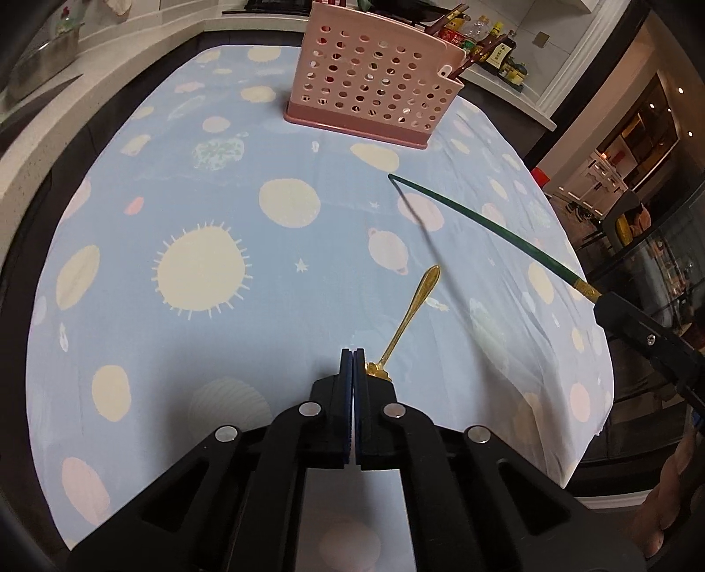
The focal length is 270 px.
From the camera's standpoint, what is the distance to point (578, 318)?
264mm

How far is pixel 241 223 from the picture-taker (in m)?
0.180

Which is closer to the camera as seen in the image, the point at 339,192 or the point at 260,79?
the point at 339,192

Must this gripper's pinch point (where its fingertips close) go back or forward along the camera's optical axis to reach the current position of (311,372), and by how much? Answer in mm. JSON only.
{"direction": "forward", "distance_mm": 21}

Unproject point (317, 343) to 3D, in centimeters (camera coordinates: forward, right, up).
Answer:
(16.1, -2.1, -3.5)

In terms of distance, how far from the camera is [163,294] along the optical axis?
0.462 feet

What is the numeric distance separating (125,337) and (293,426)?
13.2 cm

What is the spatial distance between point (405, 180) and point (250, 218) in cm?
15.3

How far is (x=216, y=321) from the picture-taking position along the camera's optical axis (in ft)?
0.480

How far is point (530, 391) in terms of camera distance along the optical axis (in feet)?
0.621

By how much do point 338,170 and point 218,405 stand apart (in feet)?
0.698

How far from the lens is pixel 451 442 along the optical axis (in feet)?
0.230

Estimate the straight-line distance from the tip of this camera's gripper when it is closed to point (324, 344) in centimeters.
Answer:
3.5

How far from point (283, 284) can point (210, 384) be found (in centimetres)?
7.8

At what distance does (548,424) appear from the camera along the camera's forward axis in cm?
17.9

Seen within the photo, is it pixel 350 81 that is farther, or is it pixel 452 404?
pixel 350 81

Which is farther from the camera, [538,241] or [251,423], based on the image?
[538,241]

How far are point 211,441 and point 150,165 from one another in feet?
0.773

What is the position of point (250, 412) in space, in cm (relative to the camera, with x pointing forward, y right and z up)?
(13.0, -5.6, -6.9)

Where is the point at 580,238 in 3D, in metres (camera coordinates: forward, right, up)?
(2.178, 2.510, 0.520)

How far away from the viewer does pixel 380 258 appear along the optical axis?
0.669ft

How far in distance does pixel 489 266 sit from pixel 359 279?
0.139m

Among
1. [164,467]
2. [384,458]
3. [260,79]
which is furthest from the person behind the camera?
[260,79]

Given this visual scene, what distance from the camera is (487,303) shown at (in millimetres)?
218

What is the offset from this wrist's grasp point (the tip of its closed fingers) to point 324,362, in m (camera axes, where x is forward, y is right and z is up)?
(0.026, -0.017, -0.011)

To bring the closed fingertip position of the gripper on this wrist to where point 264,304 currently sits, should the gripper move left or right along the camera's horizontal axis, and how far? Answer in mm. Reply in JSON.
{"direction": "left", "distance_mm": 54}

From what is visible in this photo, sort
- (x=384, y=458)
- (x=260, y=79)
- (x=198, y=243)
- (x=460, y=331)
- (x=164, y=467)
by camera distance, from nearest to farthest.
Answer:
1. (x=384, y=458)
2. (x=164, y=467)
3. (x=198, y=243)
4. (x=460, y=331)
5. (x=260, y=79)
